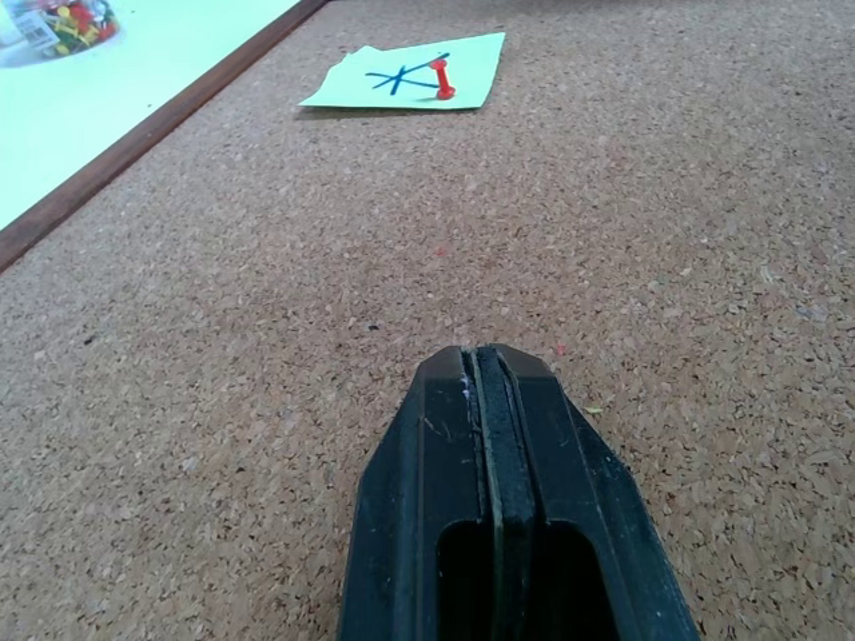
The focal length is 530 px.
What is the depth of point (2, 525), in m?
0.11
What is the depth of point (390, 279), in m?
0.14
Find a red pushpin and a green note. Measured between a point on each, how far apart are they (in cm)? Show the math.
Red pushpin: pixel (446, 92), depth ≈ 19.6 cm
Green note: pixel (393, 79), depth ≈ 21.2 cm
Gap in the image plane ≈ 2.4 cm
Depth gap = 21.2 - 19.6 = 1.6 cm
Straight-line distance = sqrt(gap in the image plane^2 + depth gap^2) = sqrt(2.4^2 + 1.6^2) = 2.9 cm
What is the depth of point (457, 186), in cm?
15.7
